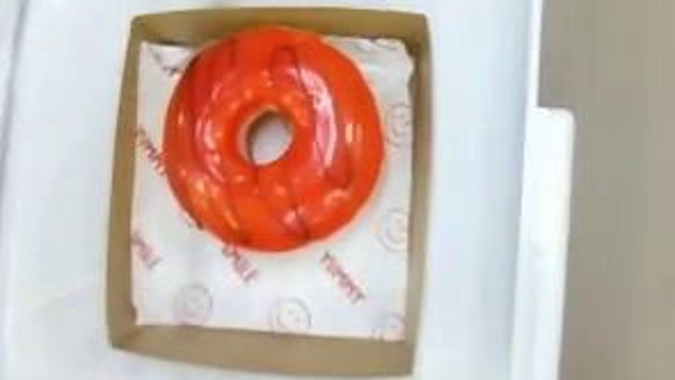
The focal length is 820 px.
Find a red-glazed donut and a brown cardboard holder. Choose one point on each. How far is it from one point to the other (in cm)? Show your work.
Red-glazed donut: pixel (287, 202), depth ≈ 31.8 cm
Brown cardboard holder: pixel (252, 351), depth ≈ 34.4 cm
Offset across the image ≈ 6.5 cm
Depth offset = 34.4 − 31.8 = 2.6 cm
Straight-line distance = √(offset across the image² + depth offset²) = √(6.5² + 2.6²) = 7.0 cm
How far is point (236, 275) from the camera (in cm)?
35.9
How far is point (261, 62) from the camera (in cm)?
32.0
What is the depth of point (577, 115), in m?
0.346
